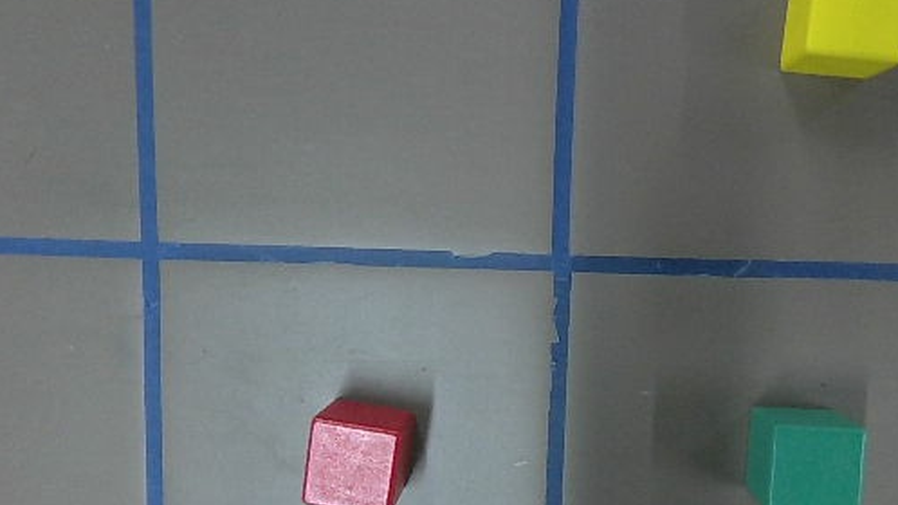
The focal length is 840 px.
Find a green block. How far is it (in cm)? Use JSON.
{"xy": [805, 451], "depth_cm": 43.9}
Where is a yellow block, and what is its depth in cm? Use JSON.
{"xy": [850, 0], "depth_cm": 41.0}
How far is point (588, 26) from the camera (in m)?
0.46
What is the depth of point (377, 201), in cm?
47.8
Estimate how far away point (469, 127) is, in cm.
47.1
